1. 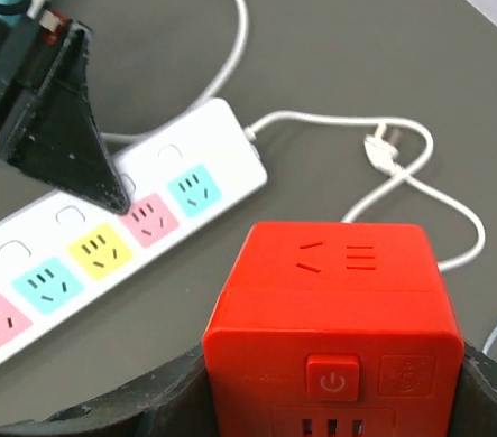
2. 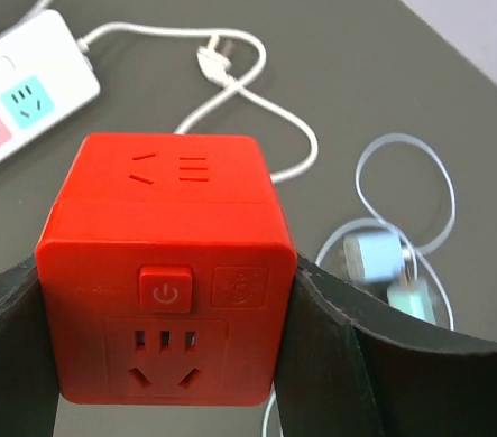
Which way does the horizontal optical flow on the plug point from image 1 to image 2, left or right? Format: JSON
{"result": "left"}
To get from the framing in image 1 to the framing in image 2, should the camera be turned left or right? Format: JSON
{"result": "right"}
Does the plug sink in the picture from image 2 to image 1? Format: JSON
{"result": "yes"}
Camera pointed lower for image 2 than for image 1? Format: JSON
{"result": "yes"}
